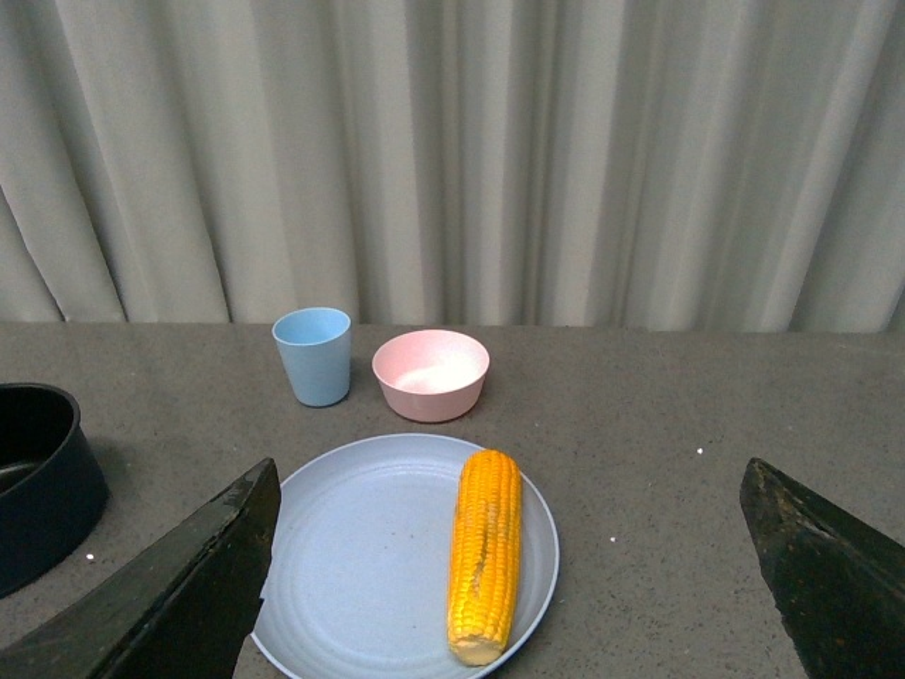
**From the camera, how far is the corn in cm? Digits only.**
36.9

